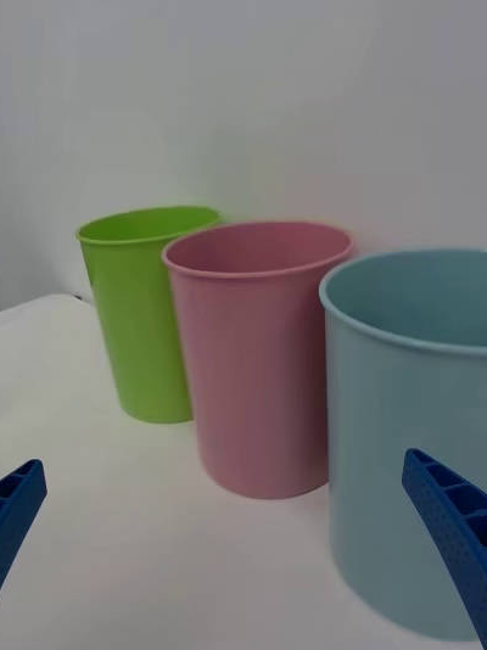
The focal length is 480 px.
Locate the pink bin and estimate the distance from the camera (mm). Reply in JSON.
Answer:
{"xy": [258, 354], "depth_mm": 371}

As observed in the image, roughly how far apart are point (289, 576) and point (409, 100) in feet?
1.266

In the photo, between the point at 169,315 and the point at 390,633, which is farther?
the point at 169,315

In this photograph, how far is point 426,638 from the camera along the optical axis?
31.9cm

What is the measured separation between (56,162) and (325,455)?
2.290ft

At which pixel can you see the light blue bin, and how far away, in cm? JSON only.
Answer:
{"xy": [427, 427], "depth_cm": 25.3}

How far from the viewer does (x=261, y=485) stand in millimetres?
435

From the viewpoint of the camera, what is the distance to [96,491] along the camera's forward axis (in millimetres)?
465

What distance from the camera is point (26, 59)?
30.83 inches

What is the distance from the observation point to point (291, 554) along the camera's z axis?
1.265ft

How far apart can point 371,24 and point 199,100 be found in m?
0.221

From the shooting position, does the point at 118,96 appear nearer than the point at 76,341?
Yes

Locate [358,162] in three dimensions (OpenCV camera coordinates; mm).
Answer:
(103, -146, 435)

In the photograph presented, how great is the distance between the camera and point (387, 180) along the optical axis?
421 millimetres

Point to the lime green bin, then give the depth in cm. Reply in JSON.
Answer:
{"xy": [144, 306], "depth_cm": 49.2}

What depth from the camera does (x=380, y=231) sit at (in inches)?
17.48

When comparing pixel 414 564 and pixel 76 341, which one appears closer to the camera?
pixel 414 564

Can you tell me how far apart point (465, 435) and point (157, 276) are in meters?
0.321

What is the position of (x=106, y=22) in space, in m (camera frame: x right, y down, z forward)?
(-0.176, -0.389, 0.608)

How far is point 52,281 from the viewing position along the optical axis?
1045mm
